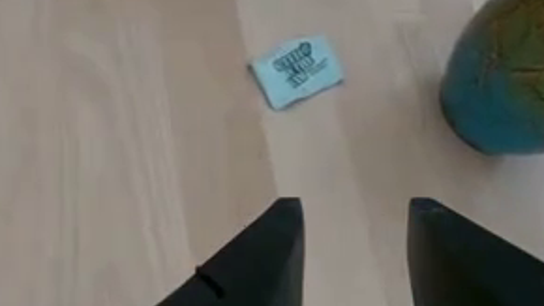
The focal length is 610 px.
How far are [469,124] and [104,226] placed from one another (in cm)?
20.6

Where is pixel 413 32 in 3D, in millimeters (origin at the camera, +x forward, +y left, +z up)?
(385, -92, 78)

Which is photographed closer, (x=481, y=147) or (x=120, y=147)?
(x=120, y=147)

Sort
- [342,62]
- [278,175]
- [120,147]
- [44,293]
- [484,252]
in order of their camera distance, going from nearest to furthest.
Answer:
1. [484,252]
2. [44,293]
3. [120,147]
4. [278,175]
5. [342,62]

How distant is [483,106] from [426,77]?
5.7 centimetres

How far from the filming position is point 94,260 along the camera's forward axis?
0.246 m

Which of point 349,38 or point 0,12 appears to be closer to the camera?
point 0,12

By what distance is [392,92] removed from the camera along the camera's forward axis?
354 mm

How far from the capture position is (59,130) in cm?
26.2

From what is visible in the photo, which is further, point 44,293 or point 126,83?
point 126,83

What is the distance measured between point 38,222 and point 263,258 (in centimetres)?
18.7

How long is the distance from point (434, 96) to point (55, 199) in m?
0.227

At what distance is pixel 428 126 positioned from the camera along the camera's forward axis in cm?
35.4

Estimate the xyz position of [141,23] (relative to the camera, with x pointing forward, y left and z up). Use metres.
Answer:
(0.303, 0.065, 0.065)

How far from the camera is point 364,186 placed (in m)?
0.316

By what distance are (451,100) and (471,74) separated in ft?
0.091

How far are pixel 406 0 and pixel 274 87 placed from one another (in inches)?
5.33

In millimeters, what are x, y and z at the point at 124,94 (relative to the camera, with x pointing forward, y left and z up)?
(282, 68, 27)

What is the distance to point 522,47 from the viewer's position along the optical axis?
0.288m

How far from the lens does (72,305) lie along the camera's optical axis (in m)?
0.235

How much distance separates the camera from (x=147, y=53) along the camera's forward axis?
11.68 inches

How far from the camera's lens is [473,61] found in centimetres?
32.4

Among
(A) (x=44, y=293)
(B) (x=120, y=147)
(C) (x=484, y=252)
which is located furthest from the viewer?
(B) (x=120, y=147)
